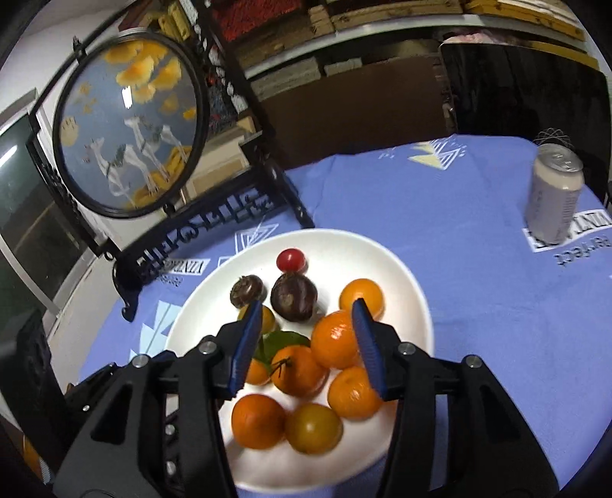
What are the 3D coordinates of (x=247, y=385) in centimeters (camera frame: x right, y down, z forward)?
(-5.3, 12.8, 17.9)

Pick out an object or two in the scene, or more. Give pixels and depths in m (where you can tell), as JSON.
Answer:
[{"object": "white plate", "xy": [344, 245], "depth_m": 0.232}, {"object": "oranges", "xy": [337, 339], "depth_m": 0.137}, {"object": "round deer painting", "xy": [130, 134], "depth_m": 0.246}, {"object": "grey drink can", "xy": [555, 195]}, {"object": "dark chestnut", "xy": [295, 297], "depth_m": 0.188}]

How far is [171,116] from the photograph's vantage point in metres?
0.252

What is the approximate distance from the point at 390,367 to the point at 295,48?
1.054m

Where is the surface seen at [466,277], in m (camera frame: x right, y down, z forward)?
(0.147, 0.032, 0.177)

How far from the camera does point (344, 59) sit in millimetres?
749

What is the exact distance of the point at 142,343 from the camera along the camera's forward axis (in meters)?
0.274

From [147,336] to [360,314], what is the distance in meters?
0.344

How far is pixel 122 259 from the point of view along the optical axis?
34.5 cm

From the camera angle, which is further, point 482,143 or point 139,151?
point 482,143

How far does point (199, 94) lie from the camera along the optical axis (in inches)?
9.69

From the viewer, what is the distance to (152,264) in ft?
1.238

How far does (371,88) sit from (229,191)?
760 millimetres

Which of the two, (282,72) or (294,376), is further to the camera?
(282,72)

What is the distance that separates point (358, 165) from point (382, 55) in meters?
0.718

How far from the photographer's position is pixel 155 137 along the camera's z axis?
0.858ft

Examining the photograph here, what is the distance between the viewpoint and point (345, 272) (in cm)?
22.6

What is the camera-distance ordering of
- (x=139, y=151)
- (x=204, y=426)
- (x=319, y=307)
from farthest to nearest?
(x=139, y=151) → (x=319, y=307) → (x=204, y=426)
